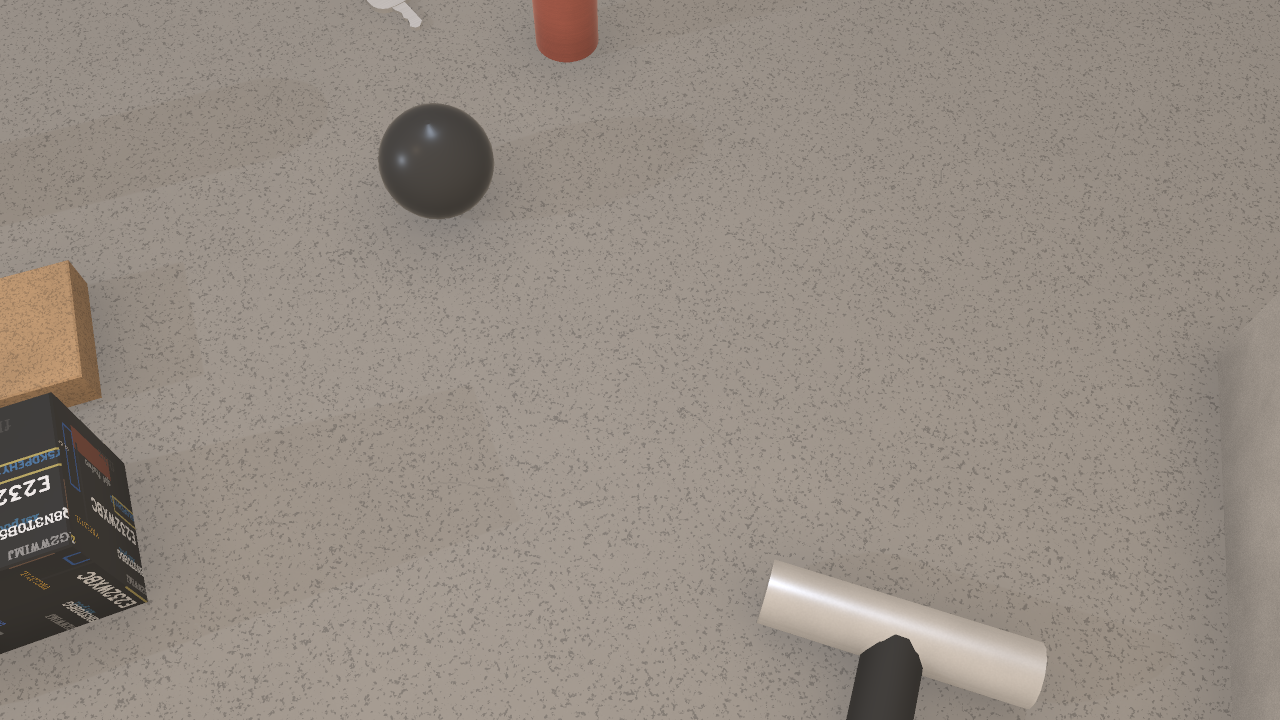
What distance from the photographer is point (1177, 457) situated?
47.4 centimetres

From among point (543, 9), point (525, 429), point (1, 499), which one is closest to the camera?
point (1, 499)

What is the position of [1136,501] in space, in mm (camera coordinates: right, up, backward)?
(221, -63, -463)

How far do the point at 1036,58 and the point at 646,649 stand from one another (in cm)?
40.7

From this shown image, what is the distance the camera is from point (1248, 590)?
1.398 ft

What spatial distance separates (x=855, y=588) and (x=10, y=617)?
33.0 centimetres

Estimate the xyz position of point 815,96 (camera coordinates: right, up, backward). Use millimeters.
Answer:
(98, 147, -581)

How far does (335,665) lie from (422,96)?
0.312 meters

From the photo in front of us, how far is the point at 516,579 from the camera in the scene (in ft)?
1.449

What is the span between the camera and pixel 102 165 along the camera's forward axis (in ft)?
1.804

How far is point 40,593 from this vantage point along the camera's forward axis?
39.4cm

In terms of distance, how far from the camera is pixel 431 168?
1.610 ft

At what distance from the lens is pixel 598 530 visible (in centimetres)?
45.3

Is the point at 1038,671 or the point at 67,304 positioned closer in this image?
the point at 1038,671

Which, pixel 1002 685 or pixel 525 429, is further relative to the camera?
pixel 525 429

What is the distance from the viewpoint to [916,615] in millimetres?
411

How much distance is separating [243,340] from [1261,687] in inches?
18.15

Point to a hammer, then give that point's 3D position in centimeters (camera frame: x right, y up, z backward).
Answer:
(900, 643), at (10.2, -11.0, -40.5)
